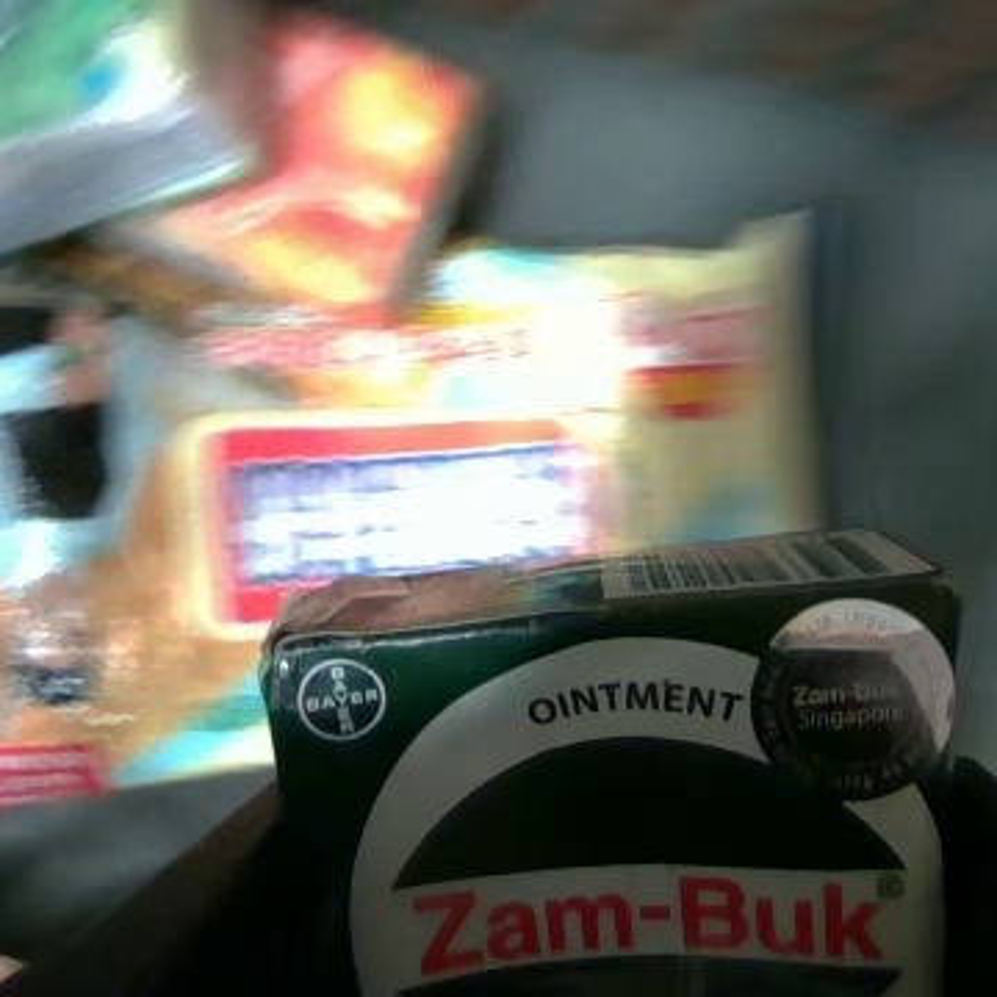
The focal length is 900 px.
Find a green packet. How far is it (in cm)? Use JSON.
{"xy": [613, 746], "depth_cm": 6.9}
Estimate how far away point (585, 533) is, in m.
0.214
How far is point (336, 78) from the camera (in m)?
0.182
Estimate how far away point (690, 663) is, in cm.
6.9
